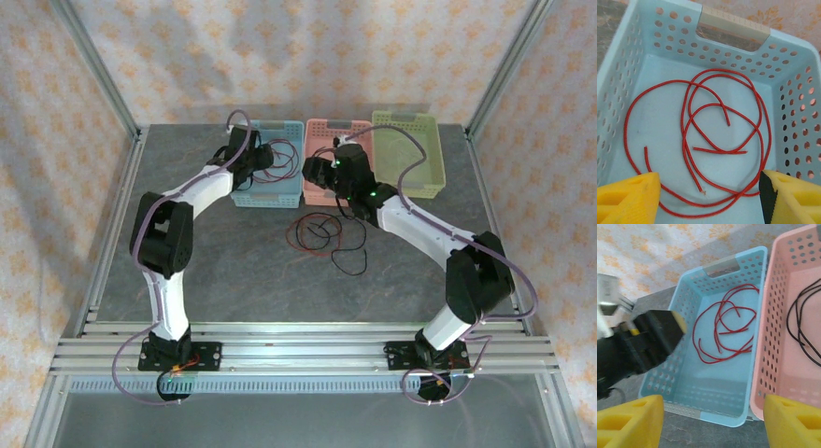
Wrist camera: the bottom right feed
The estimated depth of the pink basket at (x=767, y=317) from the camera is 0.261 m.
In this photo, of the surface at (x=686, y=260) and the surface at (x=793, y=440), the one closer to the camera is the surface at (x=793, y=440).
The distance from the camera to the surface at (x=682, y=255) comes out to 0.481 m.
Of the surface at (x=817, y=262) and the surface at (x=812, y=396), the shallower in depth is the surface at (x=812, y=396).
The surface at (x=634, y=378) lies at a distance from the pink basket at (x=767, y=317) of about 0.394 m.
In this image, the depth of the surface at (x=634, y=378) is roughly 0.494 m.
In the real scene, the surface at (x=681, y=285) and the surface at (x=682, y=255) are separated by 0.112 m, point to point.
